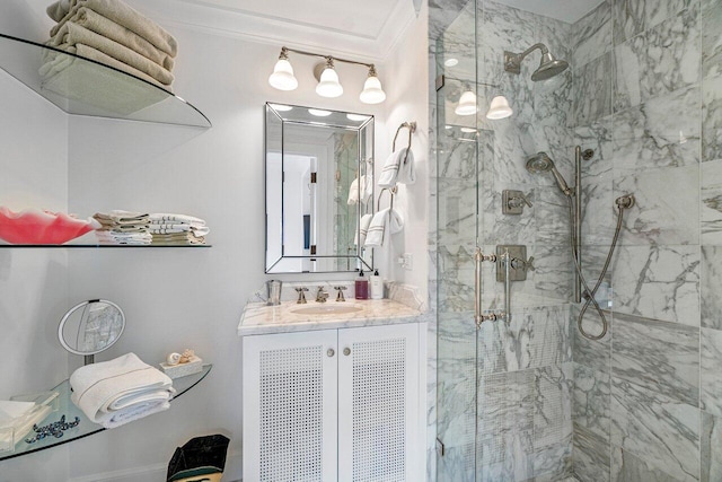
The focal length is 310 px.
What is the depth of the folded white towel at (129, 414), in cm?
118.0
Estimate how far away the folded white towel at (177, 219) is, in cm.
159.6
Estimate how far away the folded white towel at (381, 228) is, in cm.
190.4
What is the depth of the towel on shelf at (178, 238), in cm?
161.5
